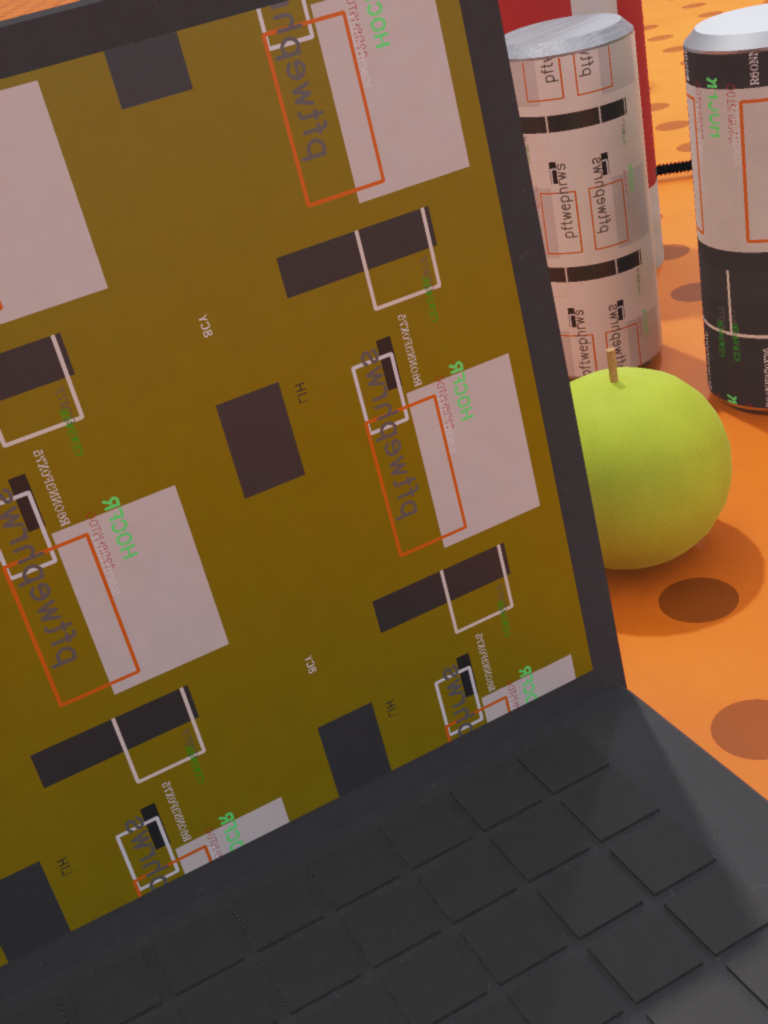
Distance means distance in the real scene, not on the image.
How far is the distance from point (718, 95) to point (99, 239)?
247mm

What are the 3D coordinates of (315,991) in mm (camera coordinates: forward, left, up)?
(252, 14, -98)

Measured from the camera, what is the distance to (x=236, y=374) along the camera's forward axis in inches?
9.82

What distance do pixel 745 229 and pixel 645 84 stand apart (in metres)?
0.177

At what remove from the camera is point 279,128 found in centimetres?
23.9

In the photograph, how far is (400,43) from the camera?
24.4 cm

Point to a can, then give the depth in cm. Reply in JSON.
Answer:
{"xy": [590, 185], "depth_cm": 45.9}

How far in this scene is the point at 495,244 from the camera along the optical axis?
266 mm

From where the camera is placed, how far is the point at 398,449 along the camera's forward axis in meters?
0.270

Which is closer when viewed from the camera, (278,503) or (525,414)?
(278,503)

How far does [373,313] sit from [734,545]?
17.5cm

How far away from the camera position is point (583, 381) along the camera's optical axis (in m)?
0.371

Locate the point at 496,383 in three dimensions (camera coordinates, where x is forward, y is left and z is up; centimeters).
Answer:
(27.6, -2.5, 2.9)

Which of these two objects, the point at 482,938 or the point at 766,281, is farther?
the point at 766,281

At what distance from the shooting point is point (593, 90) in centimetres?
44.3

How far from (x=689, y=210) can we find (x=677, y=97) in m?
0.258

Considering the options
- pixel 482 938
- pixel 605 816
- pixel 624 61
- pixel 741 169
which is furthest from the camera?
pixel 624 61

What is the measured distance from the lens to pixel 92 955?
274 millimetres
